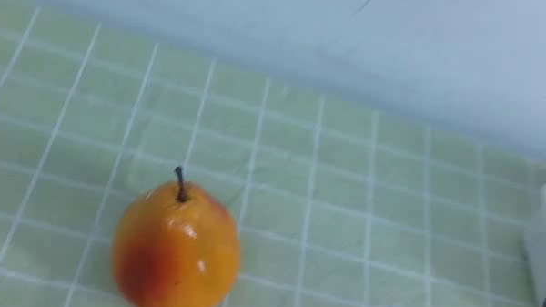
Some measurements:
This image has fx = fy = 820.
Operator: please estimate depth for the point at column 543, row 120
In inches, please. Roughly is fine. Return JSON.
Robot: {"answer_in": 26}
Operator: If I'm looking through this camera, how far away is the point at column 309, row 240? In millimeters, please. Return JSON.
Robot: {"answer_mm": 563}
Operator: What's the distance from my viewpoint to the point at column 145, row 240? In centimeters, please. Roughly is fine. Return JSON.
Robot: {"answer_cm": 45}
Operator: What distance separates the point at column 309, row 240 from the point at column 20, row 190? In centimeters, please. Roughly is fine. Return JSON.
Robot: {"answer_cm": 19}
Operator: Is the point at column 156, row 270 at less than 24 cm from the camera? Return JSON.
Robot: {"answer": false}
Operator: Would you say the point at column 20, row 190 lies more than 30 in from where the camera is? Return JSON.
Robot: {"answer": false}
